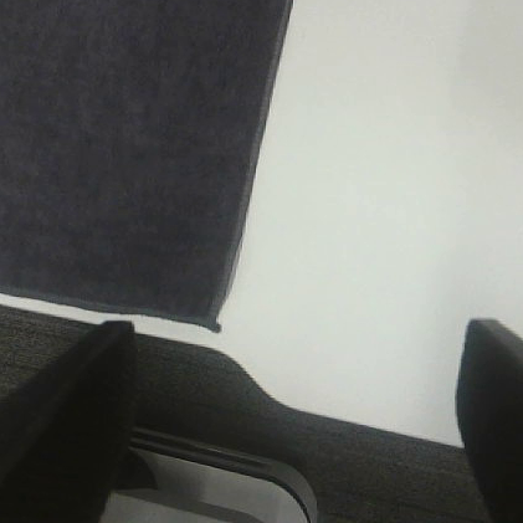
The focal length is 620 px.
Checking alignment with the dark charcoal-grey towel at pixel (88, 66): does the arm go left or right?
left
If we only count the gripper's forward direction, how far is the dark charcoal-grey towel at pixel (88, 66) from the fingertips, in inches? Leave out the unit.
13.7
